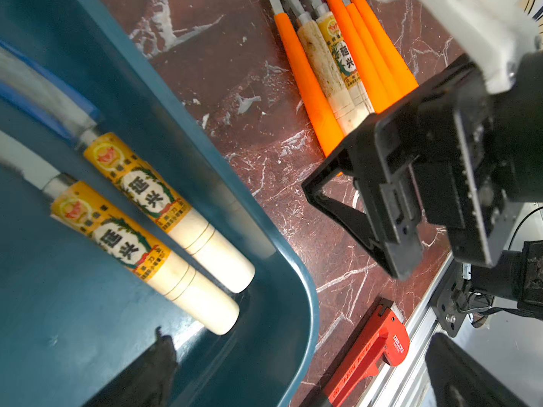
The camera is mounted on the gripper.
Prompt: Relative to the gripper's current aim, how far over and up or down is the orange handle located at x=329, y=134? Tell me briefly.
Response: About 1.1 inches to the right and 1.1 inches up.

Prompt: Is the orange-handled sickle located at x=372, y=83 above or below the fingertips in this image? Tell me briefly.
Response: In the image, the orange-handled sickle located at x=372, y=83 is above the fingertips.

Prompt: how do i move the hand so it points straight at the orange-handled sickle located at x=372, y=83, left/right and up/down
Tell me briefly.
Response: 3.0 inches to the right and 2.7 inches up, roughly.

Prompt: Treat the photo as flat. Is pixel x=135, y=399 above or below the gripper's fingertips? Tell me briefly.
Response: In the photo, pixel x=135, y=399 is below the gripper's fingertips.

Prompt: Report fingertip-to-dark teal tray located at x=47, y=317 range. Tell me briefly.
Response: Around 6.1 inches, I'd say.

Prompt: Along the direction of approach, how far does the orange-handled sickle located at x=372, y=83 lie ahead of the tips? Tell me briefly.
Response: Estimated 9.3 inches.

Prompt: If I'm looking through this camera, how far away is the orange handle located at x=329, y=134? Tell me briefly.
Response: Maybe 9.7 inches.

